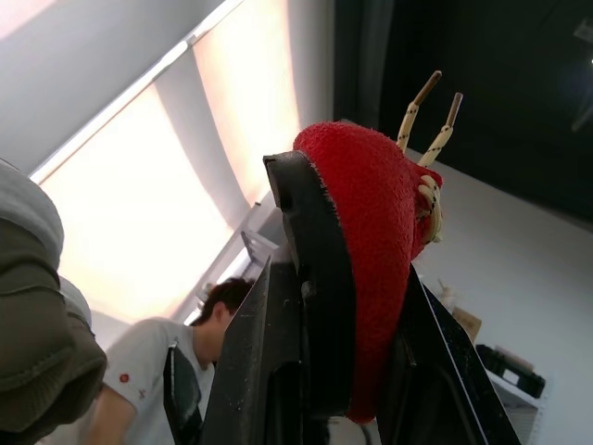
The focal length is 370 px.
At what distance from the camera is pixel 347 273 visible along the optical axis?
0.064m

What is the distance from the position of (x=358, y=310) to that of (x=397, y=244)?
14 mm

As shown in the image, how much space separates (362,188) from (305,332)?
2.8 cm

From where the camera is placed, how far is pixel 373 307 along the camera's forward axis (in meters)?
0.064

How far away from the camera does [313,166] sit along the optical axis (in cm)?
7.4

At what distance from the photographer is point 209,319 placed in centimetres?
102.0

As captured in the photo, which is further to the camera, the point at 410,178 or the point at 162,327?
the point at 162,327

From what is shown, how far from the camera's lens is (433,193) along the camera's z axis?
94mm

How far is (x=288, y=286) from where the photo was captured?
0.229 feet

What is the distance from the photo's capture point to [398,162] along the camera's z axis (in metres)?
0.075

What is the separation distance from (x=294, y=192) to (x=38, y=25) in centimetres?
111.5

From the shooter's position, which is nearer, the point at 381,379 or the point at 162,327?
the point at 381,379

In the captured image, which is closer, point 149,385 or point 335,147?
point 335,147

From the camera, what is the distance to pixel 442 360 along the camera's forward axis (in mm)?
59

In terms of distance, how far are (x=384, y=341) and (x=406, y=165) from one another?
36 millimetres

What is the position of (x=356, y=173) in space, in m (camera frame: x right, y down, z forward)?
(0.011, -0.009, 0.070)

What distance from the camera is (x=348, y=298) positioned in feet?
0.210

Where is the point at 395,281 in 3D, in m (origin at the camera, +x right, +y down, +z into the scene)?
(0.017, 0.011, 0.064)

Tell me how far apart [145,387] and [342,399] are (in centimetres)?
95.3

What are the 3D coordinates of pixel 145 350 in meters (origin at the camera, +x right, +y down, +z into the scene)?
(-0.374, 0.318, 0.894)

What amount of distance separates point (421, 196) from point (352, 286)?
3.6cm
